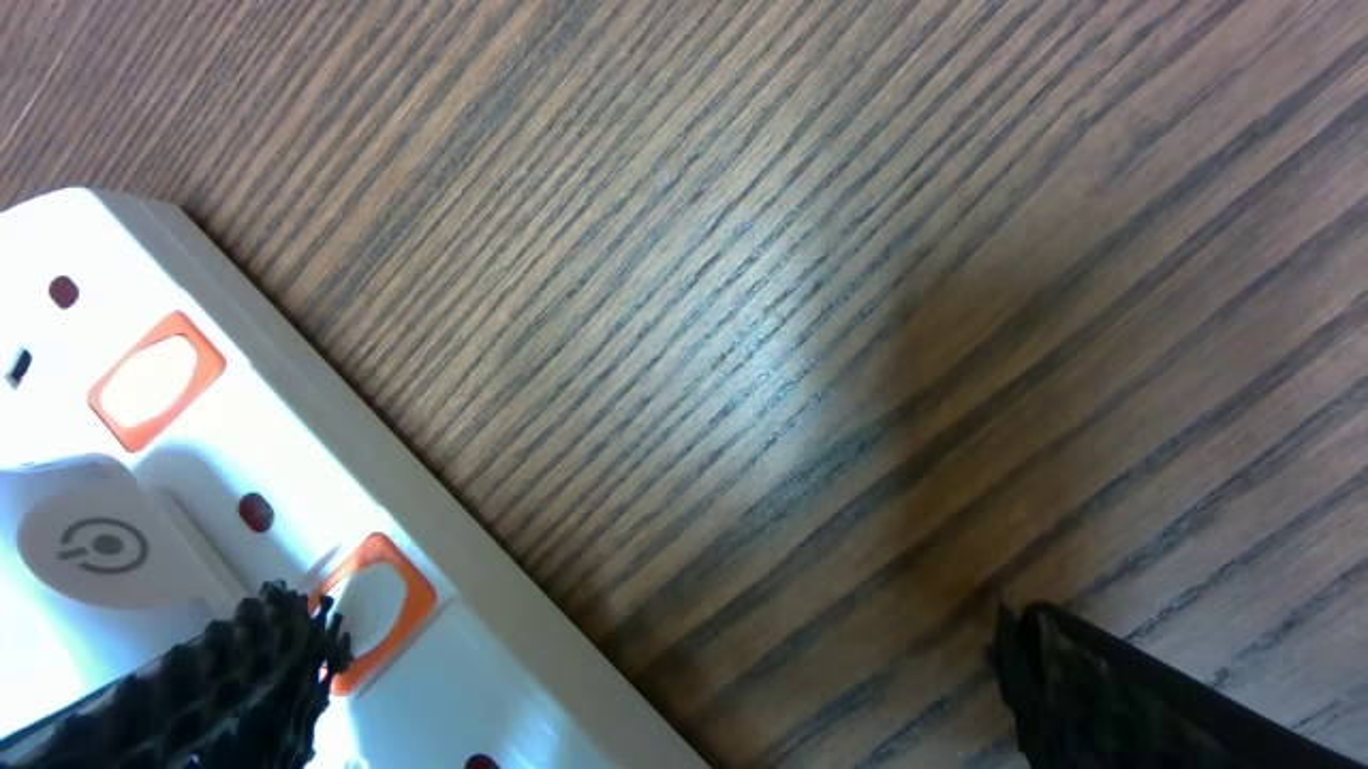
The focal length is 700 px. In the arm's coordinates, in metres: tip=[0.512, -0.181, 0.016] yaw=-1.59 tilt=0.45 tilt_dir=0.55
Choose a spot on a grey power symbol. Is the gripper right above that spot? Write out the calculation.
Grey power symbol: at (101, 543)
Going straight down, the gripper lands at: (709, 584)
Gap right in the picture ~ -0.071 m
Gap up in the picture ~ 0.013 m
Picture right, in the arm's axes = (cos(yaw), sin(yaw)) = (cos(-1.59), sin(-1.59)) = (-0.019, -1.000)
Picture up, in the arm's axes = (-sin(yaw), cos(yaw)) = (1.000, -0.019)
Move = gap right * picture right + gap up * picture up = -0.071 * (-0.019, -1.000) + 0.013 * (1.000, -0.019) = (0.014, 0.071) m
Goal = tip + move = (0.512, -0.181) + (0.014, 0.071) = (0.526, -0.110) m
Length of the move = sqrt(0.014**2 + 0.071**2) = 0.072 m
Lined up (within 0.02 m)? 0.072 >= 0.02, so no
